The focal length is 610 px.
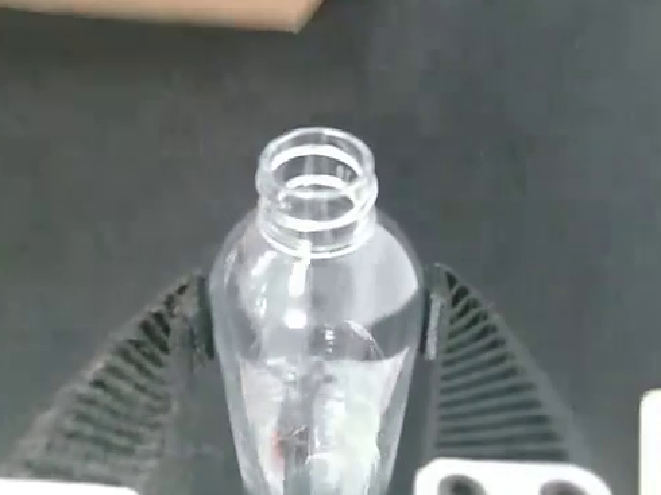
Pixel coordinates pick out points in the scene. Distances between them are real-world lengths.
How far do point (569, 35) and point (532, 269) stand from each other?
104 mm

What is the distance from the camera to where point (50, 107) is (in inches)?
8.63

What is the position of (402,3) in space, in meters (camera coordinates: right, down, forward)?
(0.030, -0.101, 0.250)

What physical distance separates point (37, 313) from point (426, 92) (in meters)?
0.18

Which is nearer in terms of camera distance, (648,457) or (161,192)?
(161,192)

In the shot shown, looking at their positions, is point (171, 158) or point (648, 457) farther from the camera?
point (648, 457)

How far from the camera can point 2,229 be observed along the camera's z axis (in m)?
0.22

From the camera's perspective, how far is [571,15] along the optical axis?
27.0 centimetres

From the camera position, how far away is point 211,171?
9.27 inches

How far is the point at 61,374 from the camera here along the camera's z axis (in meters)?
0.23

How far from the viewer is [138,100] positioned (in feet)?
0.74

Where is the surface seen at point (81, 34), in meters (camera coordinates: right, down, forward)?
(-0.092, -0.079, 0.220)

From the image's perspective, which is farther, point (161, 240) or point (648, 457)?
point (648, 457)

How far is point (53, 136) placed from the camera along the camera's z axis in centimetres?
22.0

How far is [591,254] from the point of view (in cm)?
27.9

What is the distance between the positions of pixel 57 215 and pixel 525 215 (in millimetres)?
192

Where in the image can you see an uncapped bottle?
[319, 371]

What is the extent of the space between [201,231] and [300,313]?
13.5 centimetres
